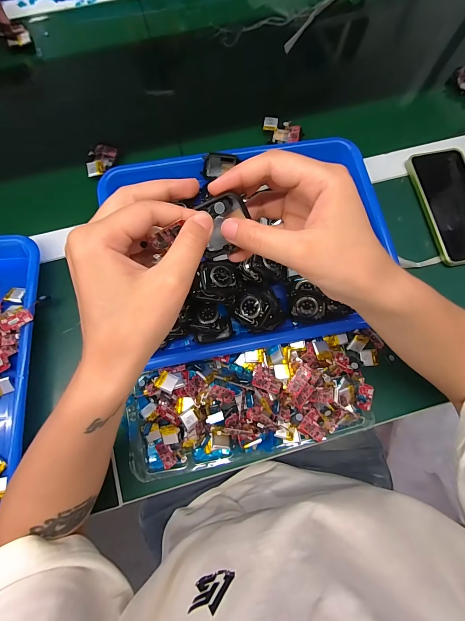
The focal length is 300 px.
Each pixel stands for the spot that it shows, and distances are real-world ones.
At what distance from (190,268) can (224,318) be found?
16.1cm

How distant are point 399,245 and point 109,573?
1.595 feet

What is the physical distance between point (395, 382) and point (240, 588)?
0.249 meters

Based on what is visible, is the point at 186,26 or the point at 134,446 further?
the point at 186,26

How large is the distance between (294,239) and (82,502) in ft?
0.862

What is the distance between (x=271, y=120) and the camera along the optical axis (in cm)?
42.0

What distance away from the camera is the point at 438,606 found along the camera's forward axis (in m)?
0.176

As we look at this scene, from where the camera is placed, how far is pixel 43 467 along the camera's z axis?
219mm

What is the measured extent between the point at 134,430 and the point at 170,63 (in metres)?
1.050

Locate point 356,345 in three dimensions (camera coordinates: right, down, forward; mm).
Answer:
(139, 39, 338)

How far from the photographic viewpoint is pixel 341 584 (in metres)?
0.197

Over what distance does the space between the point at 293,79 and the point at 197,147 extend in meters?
0.997

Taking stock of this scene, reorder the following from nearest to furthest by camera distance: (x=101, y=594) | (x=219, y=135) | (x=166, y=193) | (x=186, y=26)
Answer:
1. (x=166, y=193)
2. (x=101, y=594)
3. (x=186, y=26)
4. (x=219, y=135)

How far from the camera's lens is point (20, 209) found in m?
0.692

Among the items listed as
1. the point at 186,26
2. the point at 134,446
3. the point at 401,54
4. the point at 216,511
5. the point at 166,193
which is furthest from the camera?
the point at 401,54

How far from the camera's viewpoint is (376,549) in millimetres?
219

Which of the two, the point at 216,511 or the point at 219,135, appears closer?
the point at 216,511

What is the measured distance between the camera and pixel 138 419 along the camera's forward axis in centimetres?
32.7

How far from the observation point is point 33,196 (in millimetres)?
722

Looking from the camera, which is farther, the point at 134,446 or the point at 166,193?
the point at 134,446

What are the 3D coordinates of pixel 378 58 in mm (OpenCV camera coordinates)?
(682, -1174, 1409)

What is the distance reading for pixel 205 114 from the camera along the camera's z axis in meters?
1.014

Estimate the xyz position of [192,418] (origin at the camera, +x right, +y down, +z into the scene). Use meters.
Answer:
(-0.041, 0.110, 0.309)
